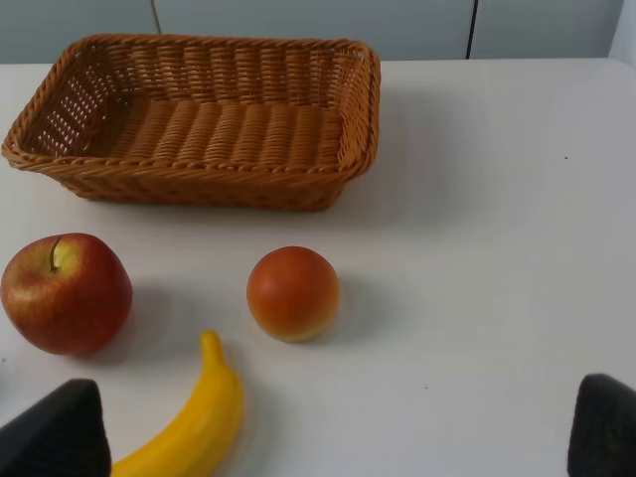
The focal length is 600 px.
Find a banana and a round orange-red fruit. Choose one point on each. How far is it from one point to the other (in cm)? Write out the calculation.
Banana: pixel (194, 422), depth ≈ 35.6 cm
Round orange-red fruit: pixel (293, 292), depth ≈ 40.2 cm
Gap across the image ≈ 9.1 cm
Depth gap = 40.2 - 35.6 = 4.6 cm
Total distance = √(gap across the image² + depth gap²) = √(9.1² + 4.6²) = 10.2 cm
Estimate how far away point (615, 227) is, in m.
0.505
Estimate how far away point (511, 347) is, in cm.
42.9
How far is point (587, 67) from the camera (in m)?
0.663
